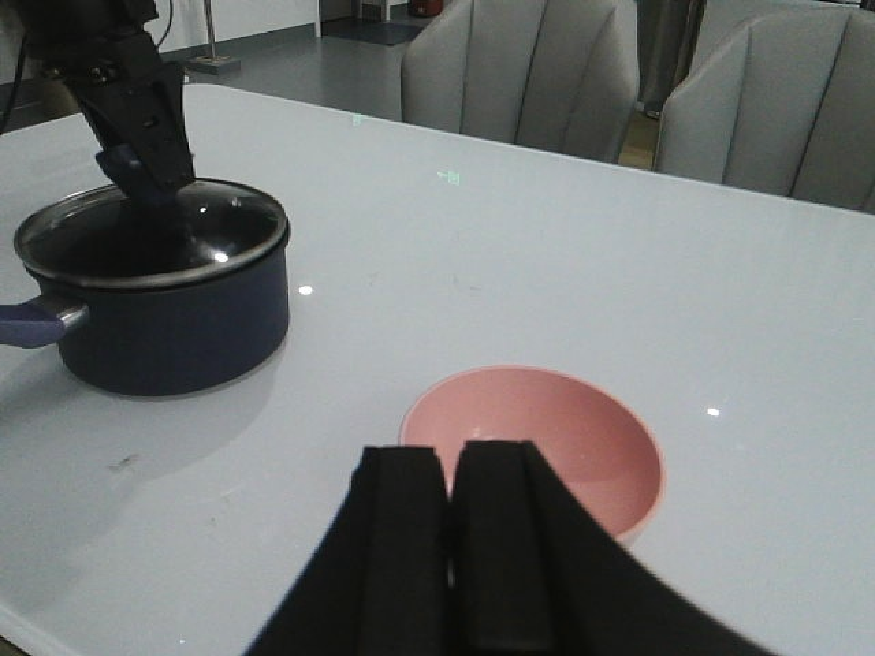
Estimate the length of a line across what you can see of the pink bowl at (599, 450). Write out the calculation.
True size ≈ 13.1 cm
Edge pixels: (415, 403), (662, 478)
Size in pixels = √((662 - 415)² + (478 - 403)²) = 258 px
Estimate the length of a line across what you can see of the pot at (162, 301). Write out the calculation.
True size ≈ 12.4 cm
Edge pixels: (144, 208), (144, 394)
Size in pixels = 394 - 208 = 186 px
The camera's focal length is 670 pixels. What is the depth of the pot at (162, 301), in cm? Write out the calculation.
Depth = focal length × true size / size in pixels = 670 × 12.4 / 186 = 44.7 cm
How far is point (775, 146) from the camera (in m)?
1.198
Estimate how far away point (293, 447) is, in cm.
41.9
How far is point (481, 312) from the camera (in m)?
0.564
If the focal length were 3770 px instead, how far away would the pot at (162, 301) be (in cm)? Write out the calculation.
Depth = focal length × true size / size in pixels = 3770 × 12.4 / 186 = 251.3 cm
